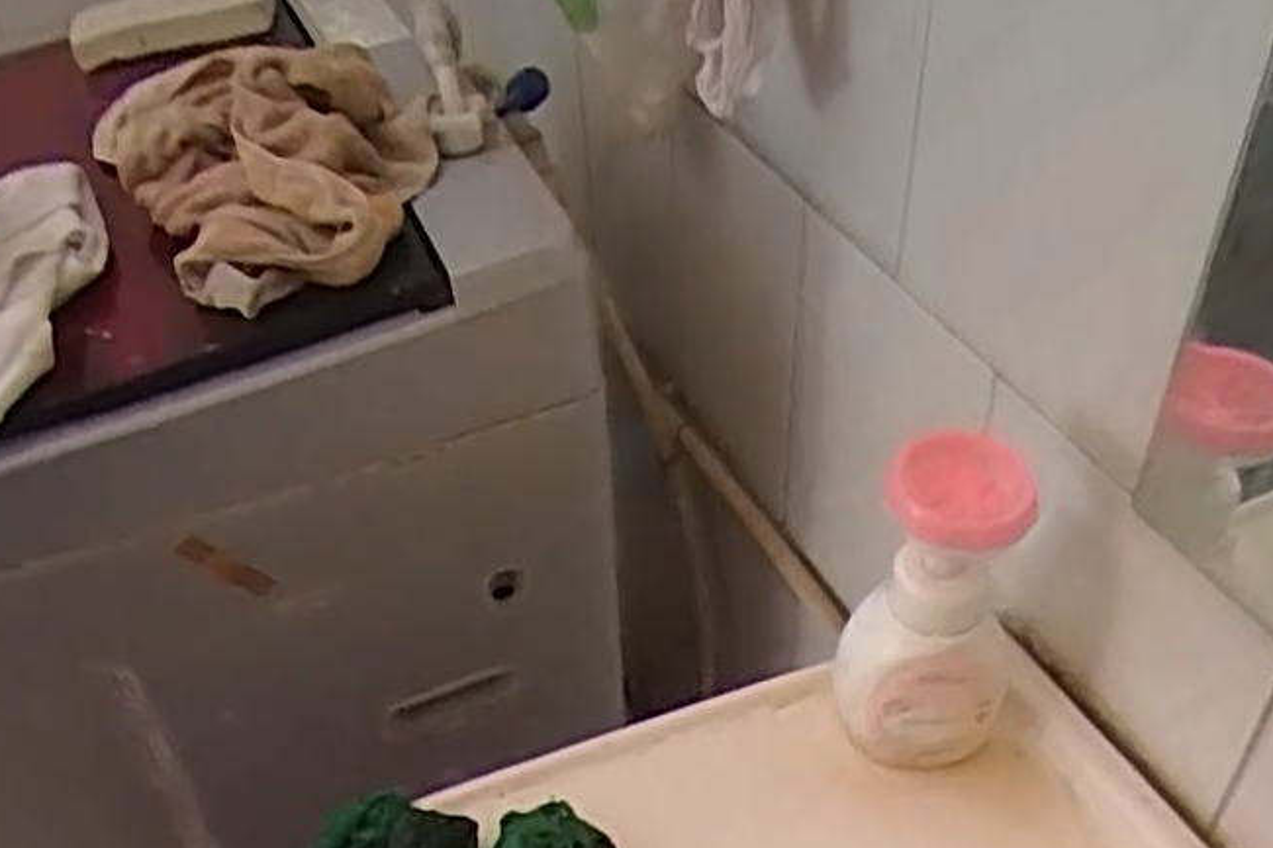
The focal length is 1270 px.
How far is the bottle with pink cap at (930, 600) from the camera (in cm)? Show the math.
Opposite edges: (990, 436), (895, 768)
Real span ≈ 16.9 cm
Apparent span = √((990 − 895)² + (768 − 436)²) = 345 px
Depth = focal length × real span / apparent span = 1270 × 16.9 / 345 = 62.2 cm
